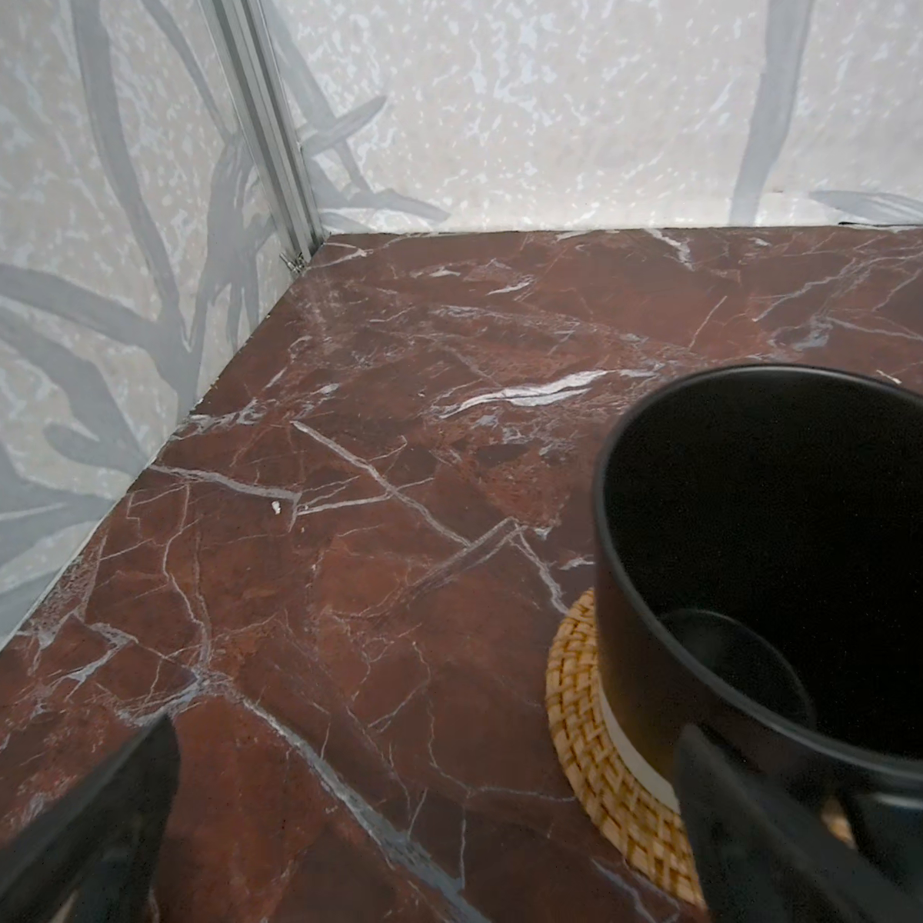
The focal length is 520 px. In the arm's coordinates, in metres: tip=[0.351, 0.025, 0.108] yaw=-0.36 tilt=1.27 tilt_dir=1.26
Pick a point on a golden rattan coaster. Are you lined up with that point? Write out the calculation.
Golden rattan coaster: at (634, 818)
Going straight down, the gripper lands at: (469, 871)
Gap right in the picture ≈ 0.053 m
Gap up in the picture ≈ 0.010 m
Picture right, in the arm's axes = (cos(yaw), sin(yaw)) = (cos(-0.36), sin(-0.36)) = (0.936, -0.352)
Picture up, in the arm's axes = (-sin(yaw), cos(yaw)) = (0.352, 0.936)
Move = gap right × picture right + gap up × picture up = 0.053 × (0.936, -0.352) + 0.010 × (0.352, 0.936) = (0.053, -0.009) m
Goal = tip + move = (0.351, 0.025) + (0.053, -0.009) = (0.404, 0.016) m
Length of the move = √(0.053² + (-0.009)²) = 0.054 m
Lined up (within 0.02 m)? 0.054 ≥ 0.02, so no
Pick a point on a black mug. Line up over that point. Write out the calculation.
Black mug: at (875, 620)
Going straight down, the gripper lands at: (469, 871)
Gap right in the picture ≈ 0.119 m
Gap up in the picture ≈ 0.039 m
Picture right, in the arm's axes = (cos(yaw), sin(yaw)) = (cos(-0.36), sin(-0.36)) = (0.936, -0.352)
Picture up, in the arm's axes = (-sin(yaw), cos(yaw)) = (0.352, 0.936)
Move = gap right × picture right + gap up × picture up = 0.119 × (0.936, -0.352) + 0.039 × (0.352, 0.936) = (0.125, -0.005) m
Goal = tip + move = (0.351, 0.025) + (0.125, -0.005) = (0.476, 0.020) m
Length of the move = √(0.125² + (-0.005)²) = 0.125 m
Lined up before moving (within 0.02 m)? 0.125 ≥ 0.02, so no
